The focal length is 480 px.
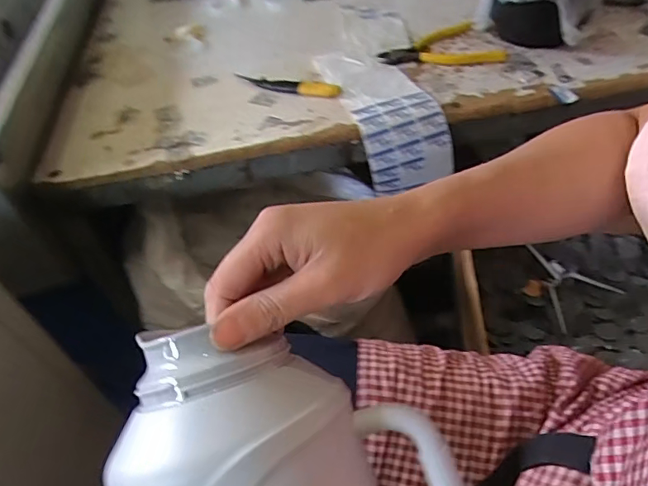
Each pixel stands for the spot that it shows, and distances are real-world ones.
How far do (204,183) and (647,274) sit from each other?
0.67 m

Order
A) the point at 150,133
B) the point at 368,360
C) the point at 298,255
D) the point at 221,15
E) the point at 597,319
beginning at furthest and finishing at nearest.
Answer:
the point at 221,15 > the point at 597,319 > the point at 150,133 > the point at 368,360 > the point at 298,255

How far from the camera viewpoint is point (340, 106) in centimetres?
64.5

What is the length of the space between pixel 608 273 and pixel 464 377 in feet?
1.41

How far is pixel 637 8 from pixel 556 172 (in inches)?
23.73

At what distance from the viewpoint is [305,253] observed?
9.86 inches

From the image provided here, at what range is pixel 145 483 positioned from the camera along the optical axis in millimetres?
214

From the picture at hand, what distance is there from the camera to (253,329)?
242mm

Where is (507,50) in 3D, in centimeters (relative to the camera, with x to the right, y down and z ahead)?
(26.5, -27.7, 69.7)

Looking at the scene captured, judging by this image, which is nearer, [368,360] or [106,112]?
[368,360]

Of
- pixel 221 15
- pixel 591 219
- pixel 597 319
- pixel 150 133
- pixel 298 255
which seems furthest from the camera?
pixel 221 15

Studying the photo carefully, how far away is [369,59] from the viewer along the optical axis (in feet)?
2.35

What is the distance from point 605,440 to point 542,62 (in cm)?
54.0

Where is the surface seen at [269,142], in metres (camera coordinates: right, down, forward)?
(-0.068, -0.124, 0.599)

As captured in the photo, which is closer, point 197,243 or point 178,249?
point 178,249

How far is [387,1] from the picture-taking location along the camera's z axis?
910 mm

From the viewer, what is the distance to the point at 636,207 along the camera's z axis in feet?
1.06

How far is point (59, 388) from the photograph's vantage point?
618 millimetres

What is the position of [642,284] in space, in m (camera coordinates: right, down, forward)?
(0.476, 0.062, 0.724)

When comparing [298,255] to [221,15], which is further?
[221,15]

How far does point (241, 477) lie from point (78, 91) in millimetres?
712

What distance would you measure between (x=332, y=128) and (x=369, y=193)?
208 mm

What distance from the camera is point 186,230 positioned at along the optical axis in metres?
0.78
